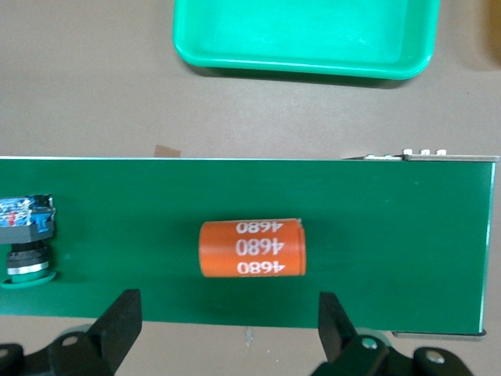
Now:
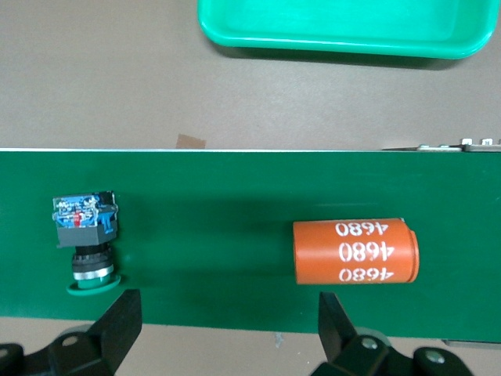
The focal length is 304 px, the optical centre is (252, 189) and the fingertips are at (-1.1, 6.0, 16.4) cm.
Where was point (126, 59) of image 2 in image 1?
[109, 77]
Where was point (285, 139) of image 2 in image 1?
[253, 149]
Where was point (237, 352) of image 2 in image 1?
[209, 351]
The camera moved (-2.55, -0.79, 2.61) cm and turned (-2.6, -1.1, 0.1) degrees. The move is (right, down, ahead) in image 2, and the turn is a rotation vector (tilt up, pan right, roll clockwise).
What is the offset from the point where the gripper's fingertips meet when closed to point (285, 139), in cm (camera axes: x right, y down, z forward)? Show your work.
Match in image 1: (253, 149)
Lens distortion: small
Corrected for the turn = (253, 149) rotated by (2.6, 1.1, -0.1) degrees = (259, 135)
Disparity in x = 259 − 285 = -26 px
Pixels from centre = 259 − 252 = 7 px
Depth = (focal length × move right − pixels from centre × move ahead) ÷ disparity = (304 × (-2.55) − 7 × 2.61) ÷ (-26) = (-775.2 − 18.27) ÷ (-26) = -793.47 ÷ (-26) = 30.5 cm
Right of the camera = (x − centre x) × depth ÷ focal length = (285 − 252) × 30.5 ÷ 304 = 3.3 cm
Down from the camera = (y − centre y) × depth ÷ focal length = (139 − 189) × 30.5 ÷ 304 = -5.0 cm
From the fingertips = (right, down, depth) − fingertips = (3.3, -5.0, 30.5) − (-1.1, 6.0, 16.4) = (4.4, -11.0, 14.1) cm
Between the fingers? no
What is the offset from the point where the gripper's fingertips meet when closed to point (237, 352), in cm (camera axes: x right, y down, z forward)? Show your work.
Match in image 1: (209, 351)
Lens distortion: small
Corrected for the turn = (209, 351) rotated by (2.6, 1.1, -0.1) degrees = (216, 333)
Disparity in x = 216 − 237 = -21 px
Pixels from centre = 216 − 252 = -36 px
Depth = (focal length × move right − pixels from centre × move ahead) ÷ disparity = (304 × (-2.55) − (-36) × 2.61) ÷ (-21) = (-775.2 − (-93.96)) ÷ (-21) = -681.24 ÷ (-21) = 32.4 cm
Right of the camera ≈ -1.6 cm
Down from the camera ≈ 17.6 cm
From the fingertips = (right, down, depth) − fingertips = (-1.6, 17.6, 32.4) − (-1.1, 6.0, 16.4) = (-0.5, 11.6, 16.0) cm
Between the fingers? no
